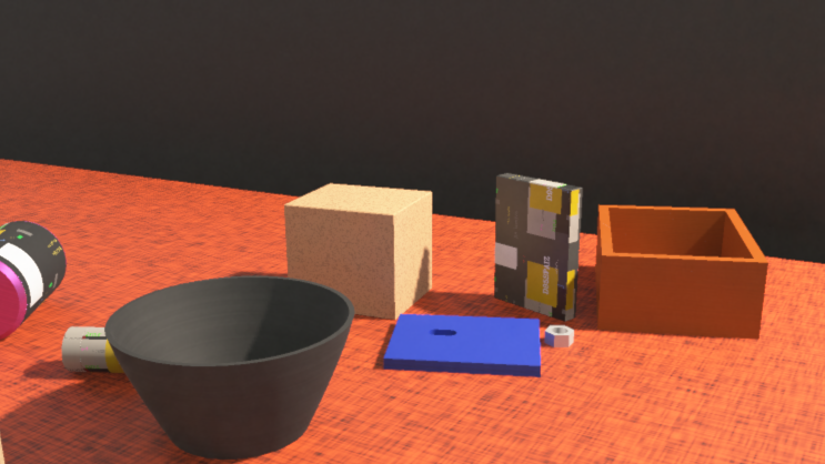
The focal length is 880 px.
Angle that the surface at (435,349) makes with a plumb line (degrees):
90
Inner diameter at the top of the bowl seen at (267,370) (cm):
14.6
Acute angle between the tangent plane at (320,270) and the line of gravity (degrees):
0
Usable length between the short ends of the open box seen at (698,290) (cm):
14.5
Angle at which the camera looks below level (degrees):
16
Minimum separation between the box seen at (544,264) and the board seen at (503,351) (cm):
2.8
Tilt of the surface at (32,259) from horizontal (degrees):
58
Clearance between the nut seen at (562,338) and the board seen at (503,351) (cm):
0.4
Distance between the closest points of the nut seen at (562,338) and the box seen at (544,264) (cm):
3.3
